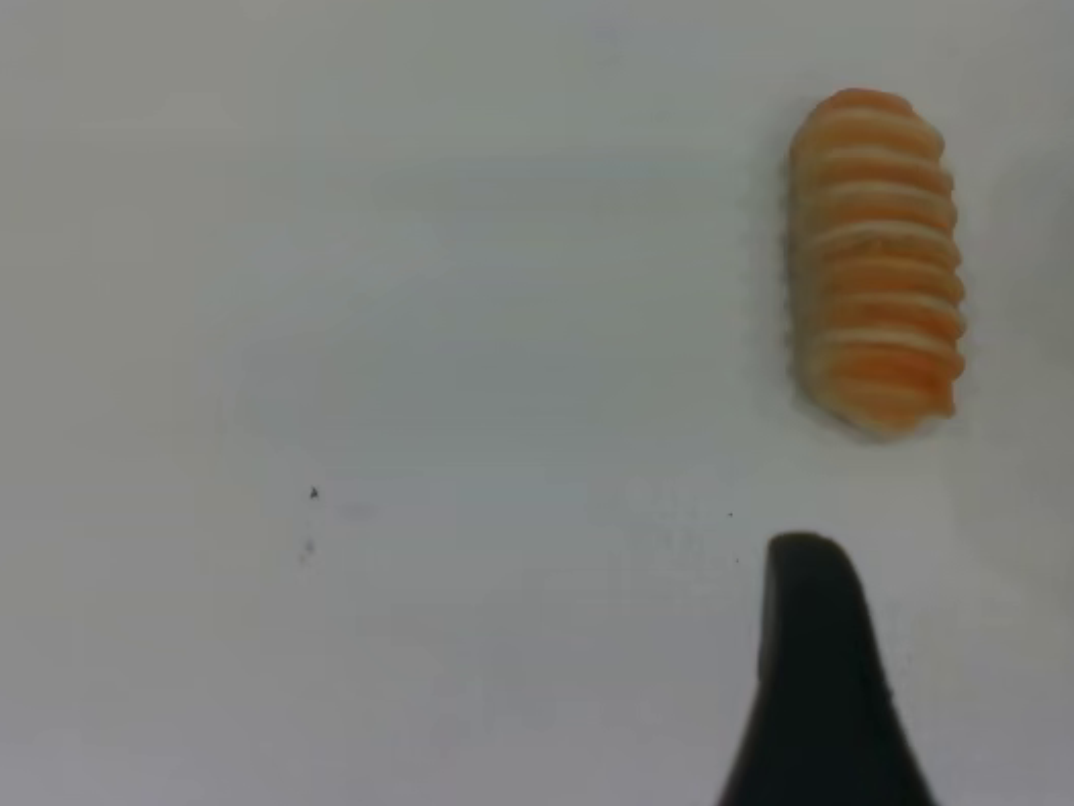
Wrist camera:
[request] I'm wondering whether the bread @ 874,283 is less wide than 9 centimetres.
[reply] yes
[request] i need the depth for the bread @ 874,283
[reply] 0.47 metres
